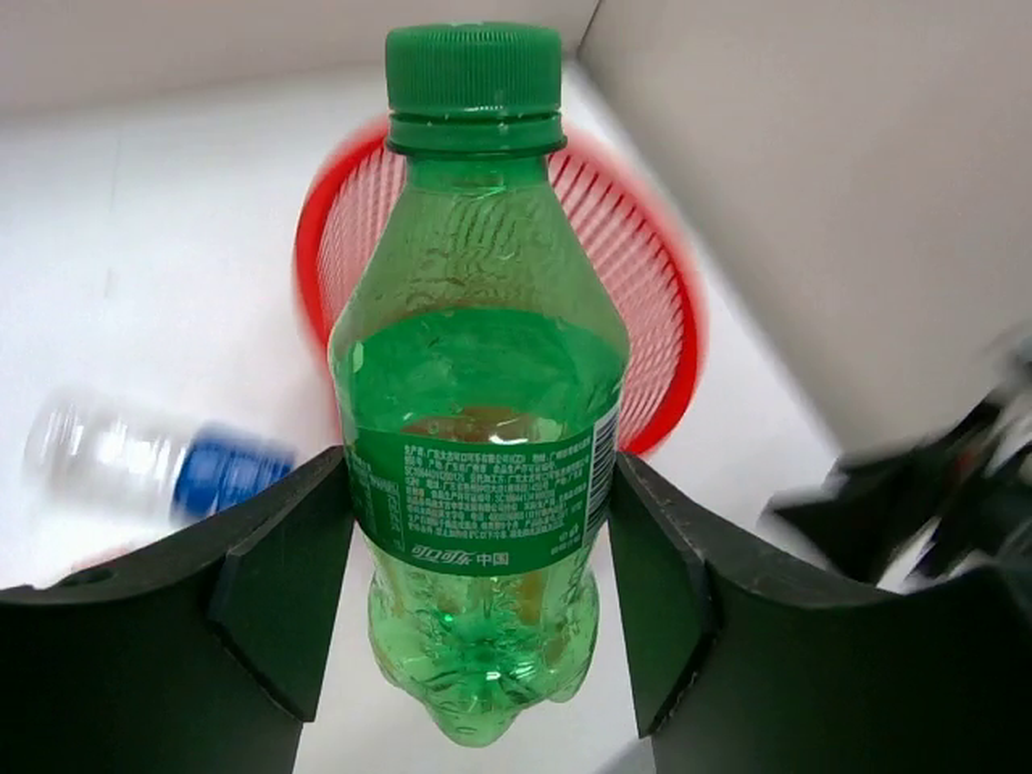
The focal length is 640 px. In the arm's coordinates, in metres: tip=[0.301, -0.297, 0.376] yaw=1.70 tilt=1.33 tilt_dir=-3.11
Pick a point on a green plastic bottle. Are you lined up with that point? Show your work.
Green plastic bottle: at (478, 345)
Spot straight below the gripper: (481, 464)
Gap right in the picture ≈ -0.017 m
Gap up in the picture ≈ 0.004 m
Picture right, in the arm's axes = (cos(yaw), sin(yaw)) = (cos(1.70), sin(1.70)) = (-0.129, 0.992)
Picture up, in the arm's axes = (-sin(yaw), cos(yaw)) = (-0.992, -0.129)
Move = gap right × picture right + gap up × picture up = -0.017 × (-0.129, 0.992) + 0.004 × (-0.992, -0.129) = (-0.002, -0.017) m
New position = tip + move = (0.301, -0.297) + (-0.002, -0.017) = (0.299, -0.314) m
Distance to move = √((-0.002)² + (-0.017)²) = 0.017 m
Lined up (within 0.02 m)? 0.017 < 0.02, so yes
